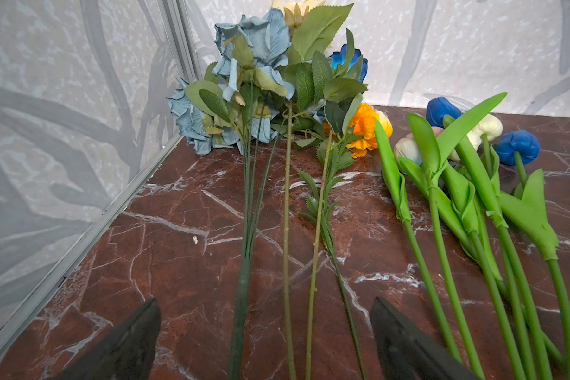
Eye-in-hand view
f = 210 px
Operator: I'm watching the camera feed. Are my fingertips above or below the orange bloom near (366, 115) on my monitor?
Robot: Below.
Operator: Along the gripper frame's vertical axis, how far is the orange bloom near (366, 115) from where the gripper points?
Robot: 4.8 cm up.
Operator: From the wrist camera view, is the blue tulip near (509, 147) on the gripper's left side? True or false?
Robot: False.
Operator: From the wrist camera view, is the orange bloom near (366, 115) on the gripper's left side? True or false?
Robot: False.
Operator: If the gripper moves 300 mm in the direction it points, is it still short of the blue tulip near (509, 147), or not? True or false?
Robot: False.
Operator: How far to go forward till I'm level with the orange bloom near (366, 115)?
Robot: 19.8 cm.
